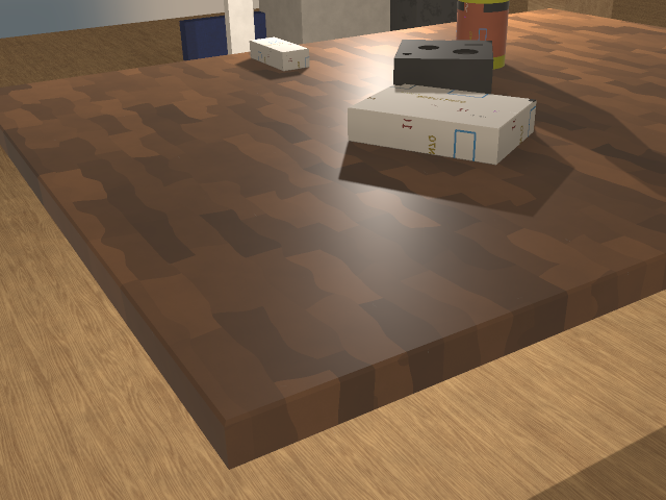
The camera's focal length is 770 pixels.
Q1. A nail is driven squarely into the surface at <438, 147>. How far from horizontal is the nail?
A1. 0°.

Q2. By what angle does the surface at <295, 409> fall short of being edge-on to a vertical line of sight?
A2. 0°.

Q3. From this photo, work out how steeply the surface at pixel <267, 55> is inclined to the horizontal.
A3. 90°.

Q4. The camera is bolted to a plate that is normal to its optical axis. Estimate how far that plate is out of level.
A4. 64°.

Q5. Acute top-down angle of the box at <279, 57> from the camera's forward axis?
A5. 30°.

